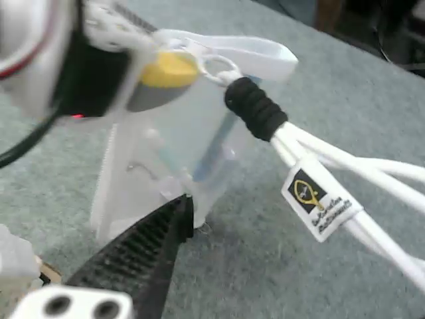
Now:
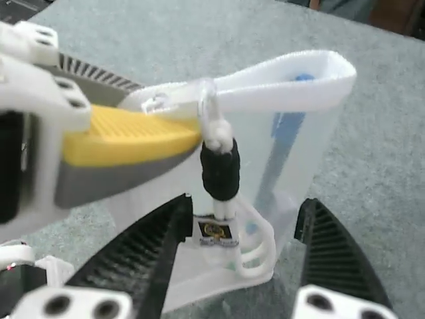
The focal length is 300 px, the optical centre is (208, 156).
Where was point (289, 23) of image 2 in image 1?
[224, 10]
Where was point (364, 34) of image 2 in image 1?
[287, 27]
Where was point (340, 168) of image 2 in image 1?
[262, 144]
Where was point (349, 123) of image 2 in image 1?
hidden
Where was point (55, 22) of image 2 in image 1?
out of view
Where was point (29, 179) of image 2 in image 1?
on the gripper
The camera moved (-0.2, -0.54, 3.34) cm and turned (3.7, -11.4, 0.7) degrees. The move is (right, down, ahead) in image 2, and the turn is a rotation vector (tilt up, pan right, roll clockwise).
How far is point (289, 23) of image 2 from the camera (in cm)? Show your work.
Match in image 1: (224, 10)
Lens distortion: small
Without the rotation = (224, 10) rotated by (-3.7, 11.4, -0.7) degrees = (282, 29)
Shift in x = 282 - 289 = -7 px, too small to triangulate
Estimated depth ~ 44.8 cm
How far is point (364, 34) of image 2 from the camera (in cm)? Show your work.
Match in image 1: (287, 27)
Lens distortion: small
Without the rotation = (287, 27) rotated by (-3.7, 11.4, -0.7) degrees = (351, 39)
Shift in x = 351 - 364 = -13 px
Pixels from centre = 351 - 208 = 143 px
Depth = (focal length * move right - pixels from centre * move ahead) / shift = (300 * (-0.2) - 143 * 3.34) / (-13) = (-60 - 477.62) / (-13) = -537.62 / (-13) = 41.4 cm
